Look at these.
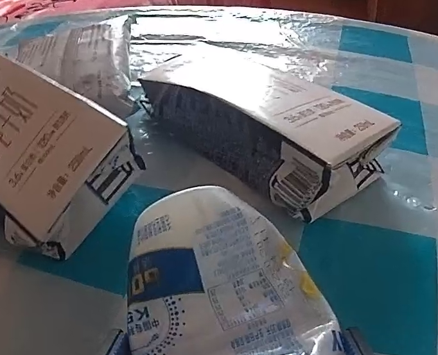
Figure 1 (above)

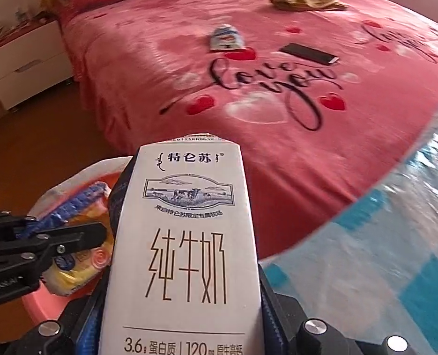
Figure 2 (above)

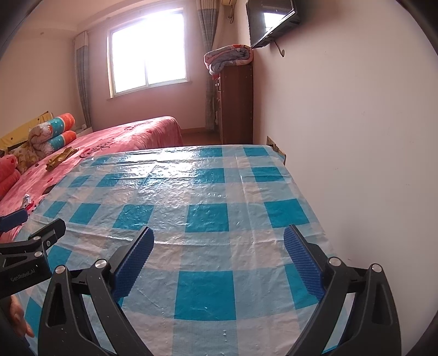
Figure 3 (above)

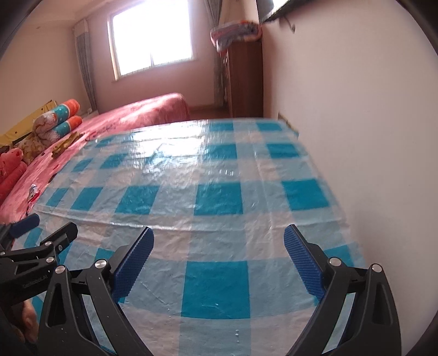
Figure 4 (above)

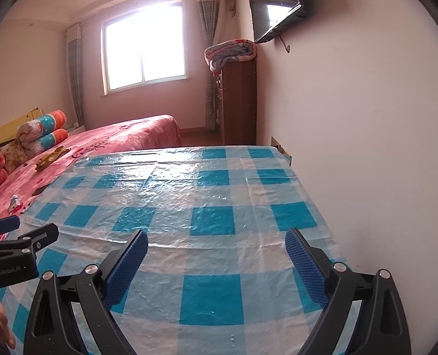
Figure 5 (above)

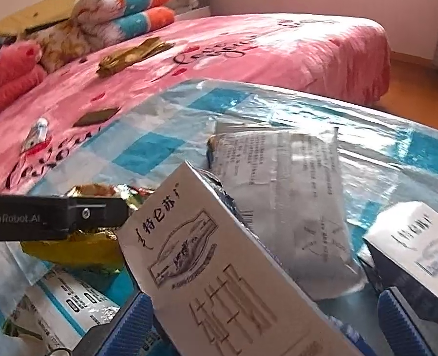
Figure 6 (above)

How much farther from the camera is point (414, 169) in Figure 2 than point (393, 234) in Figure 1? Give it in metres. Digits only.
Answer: 0.076
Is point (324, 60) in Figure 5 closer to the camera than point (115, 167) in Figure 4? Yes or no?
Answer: no
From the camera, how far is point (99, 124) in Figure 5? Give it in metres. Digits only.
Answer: 2.520
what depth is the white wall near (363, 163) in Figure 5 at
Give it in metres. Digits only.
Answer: 0.384
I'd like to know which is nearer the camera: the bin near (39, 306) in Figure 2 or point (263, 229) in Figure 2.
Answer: bin near (39, 306) in Figure 2
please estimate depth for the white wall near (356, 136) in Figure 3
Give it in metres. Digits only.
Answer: 0.355
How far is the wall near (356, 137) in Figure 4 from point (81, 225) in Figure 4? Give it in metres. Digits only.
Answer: 0.681
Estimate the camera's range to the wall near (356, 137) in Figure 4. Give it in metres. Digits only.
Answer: 0.379
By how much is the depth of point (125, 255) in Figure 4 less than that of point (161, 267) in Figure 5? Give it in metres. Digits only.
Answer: 0.097
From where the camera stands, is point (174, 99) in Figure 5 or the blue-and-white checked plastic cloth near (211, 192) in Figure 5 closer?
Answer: blue-and-white checked plastic cloth near (211, 192) in Figure 5
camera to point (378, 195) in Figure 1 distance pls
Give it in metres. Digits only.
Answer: 0.168
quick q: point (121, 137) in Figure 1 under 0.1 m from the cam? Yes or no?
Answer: no
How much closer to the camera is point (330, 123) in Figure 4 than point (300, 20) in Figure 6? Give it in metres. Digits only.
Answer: 0.809
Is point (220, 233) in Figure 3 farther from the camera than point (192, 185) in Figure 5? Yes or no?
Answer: no
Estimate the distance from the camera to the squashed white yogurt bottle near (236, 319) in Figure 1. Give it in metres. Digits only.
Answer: 0.106
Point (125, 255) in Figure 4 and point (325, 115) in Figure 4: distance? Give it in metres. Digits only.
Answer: 0.723
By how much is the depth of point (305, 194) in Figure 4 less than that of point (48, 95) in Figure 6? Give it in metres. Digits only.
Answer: 0.998
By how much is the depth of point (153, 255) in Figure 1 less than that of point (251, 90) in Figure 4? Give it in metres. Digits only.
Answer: 1.287
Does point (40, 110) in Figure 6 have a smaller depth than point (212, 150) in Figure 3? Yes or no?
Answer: no
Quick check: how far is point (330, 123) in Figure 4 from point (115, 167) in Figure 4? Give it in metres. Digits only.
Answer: 0.686
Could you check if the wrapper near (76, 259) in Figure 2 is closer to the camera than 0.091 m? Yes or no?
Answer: no
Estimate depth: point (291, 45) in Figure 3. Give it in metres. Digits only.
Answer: 0.562
